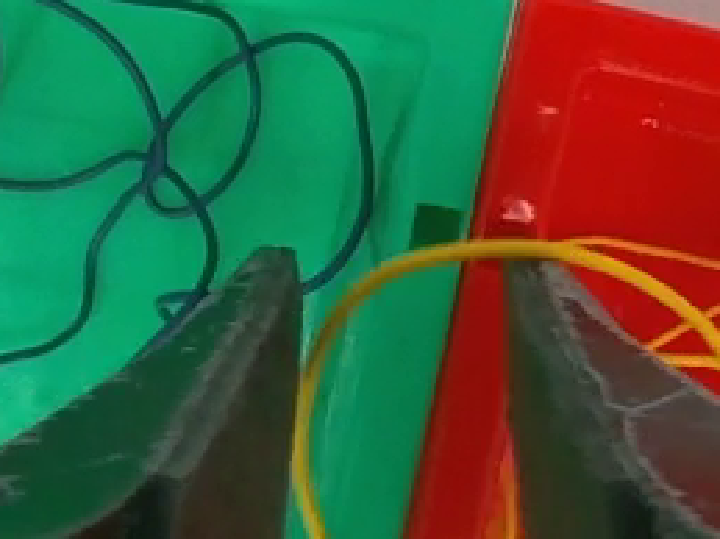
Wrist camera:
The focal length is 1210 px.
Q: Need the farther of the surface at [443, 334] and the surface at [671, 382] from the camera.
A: The surface at [443, 334].
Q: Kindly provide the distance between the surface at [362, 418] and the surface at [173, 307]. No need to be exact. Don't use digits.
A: Eight centimetres.
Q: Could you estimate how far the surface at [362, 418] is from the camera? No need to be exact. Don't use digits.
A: Seventeen centimetres.
